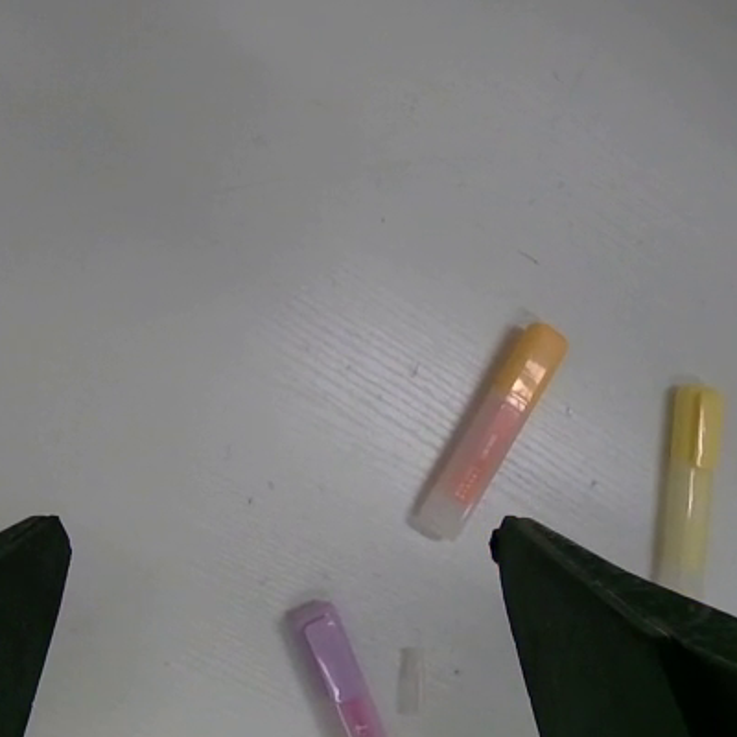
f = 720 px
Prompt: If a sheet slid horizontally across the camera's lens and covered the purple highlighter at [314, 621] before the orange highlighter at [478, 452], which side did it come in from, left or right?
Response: left

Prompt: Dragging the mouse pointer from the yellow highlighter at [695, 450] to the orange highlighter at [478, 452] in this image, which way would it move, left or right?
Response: left

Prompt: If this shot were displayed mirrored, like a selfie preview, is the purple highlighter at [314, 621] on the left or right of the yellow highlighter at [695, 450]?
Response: right

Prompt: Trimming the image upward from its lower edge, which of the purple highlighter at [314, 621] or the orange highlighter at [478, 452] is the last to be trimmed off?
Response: the orange highlighter

